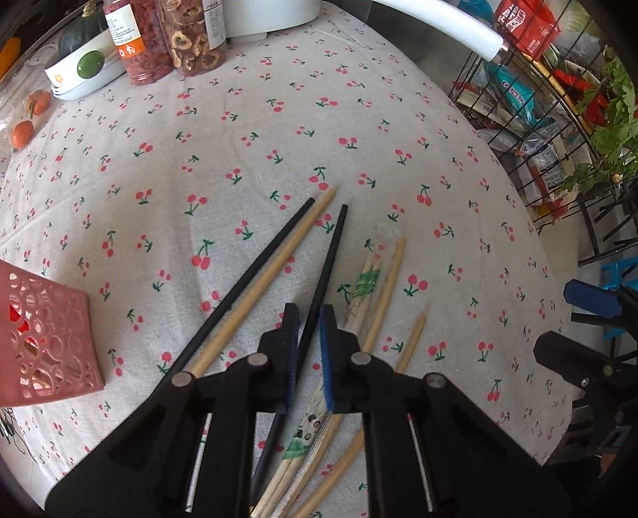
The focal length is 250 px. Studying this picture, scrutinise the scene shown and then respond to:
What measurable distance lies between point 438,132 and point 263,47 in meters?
0.200

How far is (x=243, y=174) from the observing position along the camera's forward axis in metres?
0.147

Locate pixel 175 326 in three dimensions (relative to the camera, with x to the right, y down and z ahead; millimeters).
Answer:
(-73, 42, 115)

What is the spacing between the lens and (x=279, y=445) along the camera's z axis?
100 millimetres

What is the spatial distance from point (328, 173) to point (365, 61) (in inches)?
6.66

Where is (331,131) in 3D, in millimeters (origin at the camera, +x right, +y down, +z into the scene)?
(17, -87, 163)

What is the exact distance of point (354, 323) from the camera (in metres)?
0.124

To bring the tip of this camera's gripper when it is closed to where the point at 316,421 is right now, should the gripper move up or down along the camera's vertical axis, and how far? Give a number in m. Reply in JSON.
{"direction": "down", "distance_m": 0.053}

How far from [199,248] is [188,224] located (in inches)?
0.69

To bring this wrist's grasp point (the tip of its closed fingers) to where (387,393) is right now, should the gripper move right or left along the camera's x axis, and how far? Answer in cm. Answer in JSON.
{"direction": "right", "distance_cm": 2.4}

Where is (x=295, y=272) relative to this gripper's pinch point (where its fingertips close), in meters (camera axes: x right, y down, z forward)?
(-0.007, -0.023, 0.001)

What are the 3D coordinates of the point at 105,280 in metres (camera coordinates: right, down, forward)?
(-0.129, 0.019, 0.117)

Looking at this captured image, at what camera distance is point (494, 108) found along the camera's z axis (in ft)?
0.807

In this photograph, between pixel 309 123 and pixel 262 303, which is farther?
pixel 309 123

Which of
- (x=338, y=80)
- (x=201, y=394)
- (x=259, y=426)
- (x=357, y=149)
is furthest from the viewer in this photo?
(x=338, y=80)

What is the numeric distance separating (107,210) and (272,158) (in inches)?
4.93

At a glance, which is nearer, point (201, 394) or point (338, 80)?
point (201, 394)

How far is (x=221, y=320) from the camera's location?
0.119 meters

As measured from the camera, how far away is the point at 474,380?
11.7 centimetres

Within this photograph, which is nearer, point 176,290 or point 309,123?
point 176,290

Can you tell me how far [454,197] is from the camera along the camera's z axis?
0.157 meters

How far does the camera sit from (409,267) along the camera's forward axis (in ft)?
0.454

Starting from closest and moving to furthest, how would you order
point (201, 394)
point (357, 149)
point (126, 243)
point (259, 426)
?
point (201, 394)
point (259, 426)
point (126, 243)
point (357, 149)

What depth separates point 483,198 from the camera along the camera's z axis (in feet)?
0.526

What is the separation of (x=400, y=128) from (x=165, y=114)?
0.195m

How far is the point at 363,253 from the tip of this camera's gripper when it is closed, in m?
0.047

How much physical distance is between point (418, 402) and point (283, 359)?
1.93 inches
